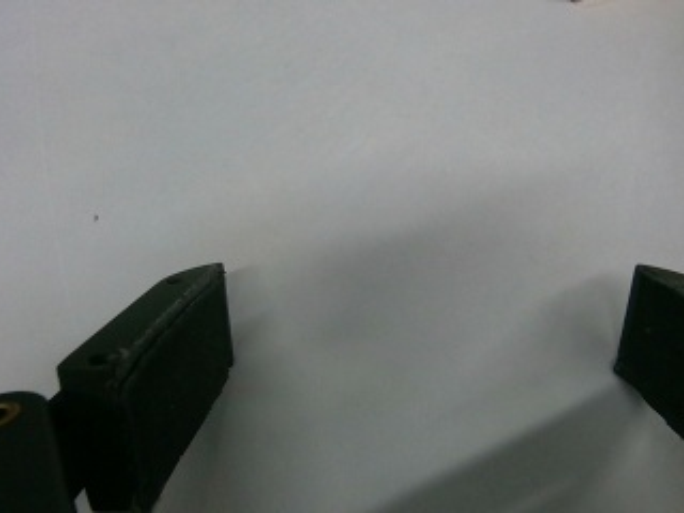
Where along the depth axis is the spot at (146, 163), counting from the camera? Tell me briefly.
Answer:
Along the camera's viewing axis, the spot at (146, 163) is 14.1 cm out.
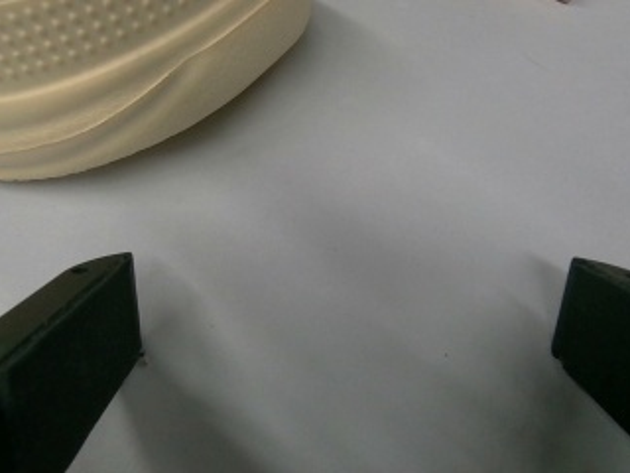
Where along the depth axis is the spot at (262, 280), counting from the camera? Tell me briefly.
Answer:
Along the camera's viewing axis, the spot at (262, 280) is 10.4 cm out.
